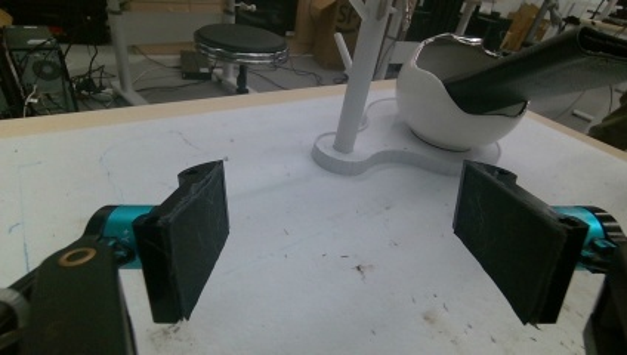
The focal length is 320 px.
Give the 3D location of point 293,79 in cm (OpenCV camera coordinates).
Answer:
(-14.3, -69.8, 227.3)

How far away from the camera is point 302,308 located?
0.186 m

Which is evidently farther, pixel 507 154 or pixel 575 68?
pixel 507 154

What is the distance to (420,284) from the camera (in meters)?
0.215

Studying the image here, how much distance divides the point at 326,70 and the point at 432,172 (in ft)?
7.811

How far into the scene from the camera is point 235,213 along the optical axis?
9.40 inches

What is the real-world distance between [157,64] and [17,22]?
2.760ft

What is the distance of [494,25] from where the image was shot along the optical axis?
11.329ft

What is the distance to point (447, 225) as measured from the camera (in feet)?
0.891

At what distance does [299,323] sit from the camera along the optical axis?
0.587ft

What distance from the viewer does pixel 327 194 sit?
0.911ft

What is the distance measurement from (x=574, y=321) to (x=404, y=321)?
0.122 meters

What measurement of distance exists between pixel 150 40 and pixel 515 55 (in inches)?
68.49

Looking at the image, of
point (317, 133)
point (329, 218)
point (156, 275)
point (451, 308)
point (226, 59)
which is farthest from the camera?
point (226, 59)

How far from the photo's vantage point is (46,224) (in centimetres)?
20.3

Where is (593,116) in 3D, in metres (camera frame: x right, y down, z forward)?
(2.464, -0.542, 2.803)

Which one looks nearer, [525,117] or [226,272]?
[226,272]

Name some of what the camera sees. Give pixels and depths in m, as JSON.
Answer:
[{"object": "bowl", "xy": [451, 104], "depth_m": 0.303}]
